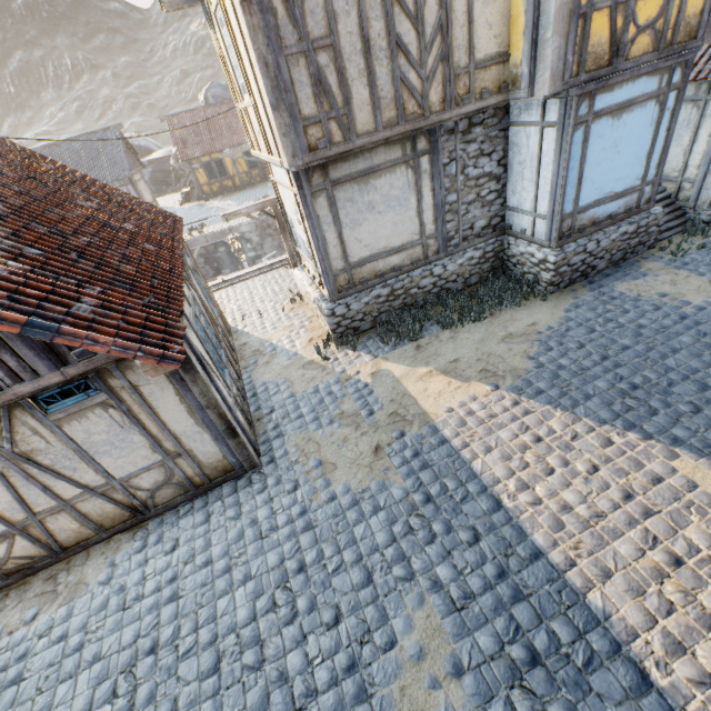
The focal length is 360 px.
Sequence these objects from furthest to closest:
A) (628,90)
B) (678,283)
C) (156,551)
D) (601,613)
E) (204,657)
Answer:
(678,283)
(628,90)
(156,551)
(204,657)
(601,613)

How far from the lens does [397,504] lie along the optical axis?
523 centimetres

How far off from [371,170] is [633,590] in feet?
25.0

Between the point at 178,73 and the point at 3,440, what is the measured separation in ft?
339

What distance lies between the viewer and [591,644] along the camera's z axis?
3.62 metres

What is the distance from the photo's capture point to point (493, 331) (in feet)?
25.8

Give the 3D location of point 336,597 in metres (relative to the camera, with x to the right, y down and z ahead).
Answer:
(-0.24, 3.03, 4.46)

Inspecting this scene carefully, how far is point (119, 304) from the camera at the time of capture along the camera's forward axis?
13.8ft

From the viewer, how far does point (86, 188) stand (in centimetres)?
762

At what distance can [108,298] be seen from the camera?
4164 millimetres

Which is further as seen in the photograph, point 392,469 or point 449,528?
point 392,469

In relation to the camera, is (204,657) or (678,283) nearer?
(204,657)

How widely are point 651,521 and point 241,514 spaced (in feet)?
18.4

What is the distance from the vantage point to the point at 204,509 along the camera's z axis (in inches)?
232

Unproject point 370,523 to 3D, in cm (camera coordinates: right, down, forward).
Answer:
(21, 241, 509)

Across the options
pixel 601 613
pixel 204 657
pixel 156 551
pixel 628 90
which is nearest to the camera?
pixel 601 613

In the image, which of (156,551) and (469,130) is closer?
(156,551)

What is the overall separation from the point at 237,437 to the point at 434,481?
3.21 metres

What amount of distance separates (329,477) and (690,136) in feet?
39.2

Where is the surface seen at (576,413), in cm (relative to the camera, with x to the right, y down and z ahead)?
(358, 95, 577)

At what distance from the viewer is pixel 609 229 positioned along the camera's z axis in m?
8.26

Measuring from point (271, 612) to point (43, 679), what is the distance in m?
2.96

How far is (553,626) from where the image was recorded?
3.80 metres
